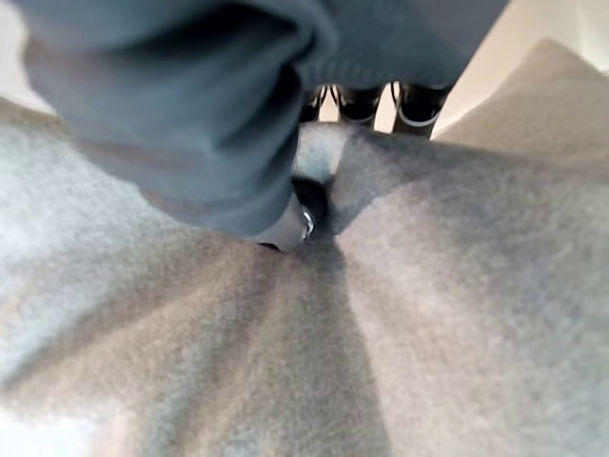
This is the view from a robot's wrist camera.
[request] the depth at the point at (x=588, y=75)?
[reply] 95 mm
[request] What is the Euclidean distance between the point at (x=500, y=317) and the point at (x=446, y=404)?
[reply] 24 mm
[request] i need the depth for the point at (x=536, y=332)
[reply] 66 mm
[request] please estimate depth for the point at (x=324, y=400)
[reply] 82 mm
